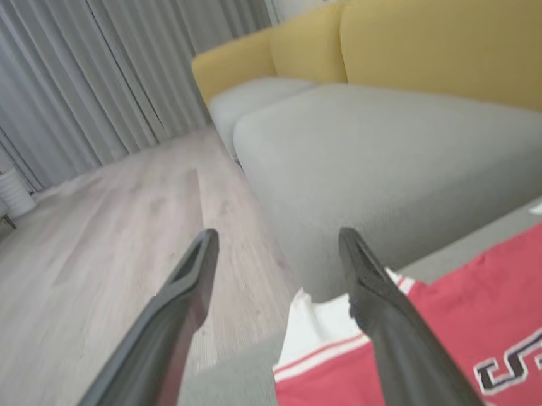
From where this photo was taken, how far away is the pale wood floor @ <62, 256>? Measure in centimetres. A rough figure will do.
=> 160 centimetres
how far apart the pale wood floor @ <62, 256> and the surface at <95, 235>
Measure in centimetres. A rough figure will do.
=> 19 centimetres
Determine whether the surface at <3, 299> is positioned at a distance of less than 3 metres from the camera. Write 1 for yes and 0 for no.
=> 1
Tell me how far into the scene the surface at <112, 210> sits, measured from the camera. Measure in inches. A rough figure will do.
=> 77 inches
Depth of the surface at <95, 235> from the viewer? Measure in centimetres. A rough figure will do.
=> 170 centimetres
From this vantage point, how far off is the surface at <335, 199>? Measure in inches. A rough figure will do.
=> 21 inches
